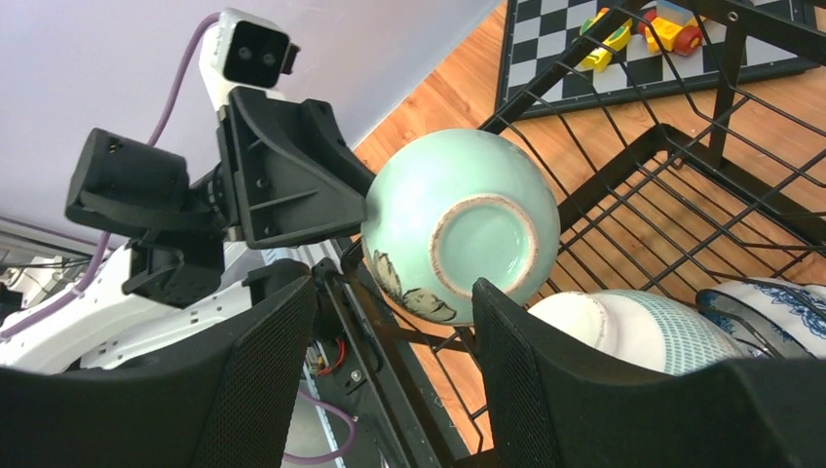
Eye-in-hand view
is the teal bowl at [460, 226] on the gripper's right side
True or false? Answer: true
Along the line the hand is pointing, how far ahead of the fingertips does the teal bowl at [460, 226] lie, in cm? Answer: 4.9 cm
